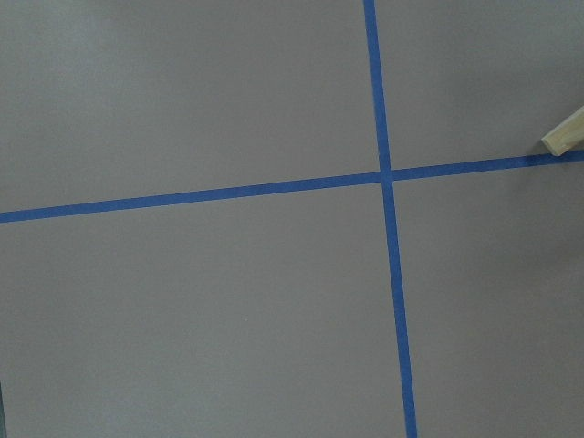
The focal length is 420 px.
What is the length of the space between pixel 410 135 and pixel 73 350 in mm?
383

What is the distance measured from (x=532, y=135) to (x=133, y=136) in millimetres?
370

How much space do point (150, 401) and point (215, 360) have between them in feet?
0.250

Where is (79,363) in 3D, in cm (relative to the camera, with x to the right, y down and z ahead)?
(-20.8, 13.9, 41.4)

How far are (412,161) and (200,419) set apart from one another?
316 millimetres

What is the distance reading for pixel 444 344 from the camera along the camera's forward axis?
0.392m

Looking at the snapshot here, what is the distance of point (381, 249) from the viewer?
0.394 metres

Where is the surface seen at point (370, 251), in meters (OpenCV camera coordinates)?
(0.073, 0.028, 0.395)

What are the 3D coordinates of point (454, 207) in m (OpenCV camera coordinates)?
(0.149, -0.013, 0.389)

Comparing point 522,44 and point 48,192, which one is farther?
point 48,192

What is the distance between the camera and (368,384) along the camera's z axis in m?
0.397

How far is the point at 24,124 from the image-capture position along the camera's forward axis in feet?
1.354

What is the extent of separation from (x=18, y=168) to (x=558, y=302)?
20.73 inches

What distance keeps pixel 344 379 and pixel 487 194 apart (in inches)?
8.50

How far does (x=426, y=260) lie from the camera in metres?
0.392

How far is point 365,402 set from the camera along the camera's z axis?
397 mm

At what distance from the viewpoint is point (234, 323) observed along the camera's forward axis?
0.404 m

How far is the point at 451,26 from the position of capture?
0.386 metres

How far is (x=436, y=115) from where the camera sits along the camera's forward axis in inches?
15.31
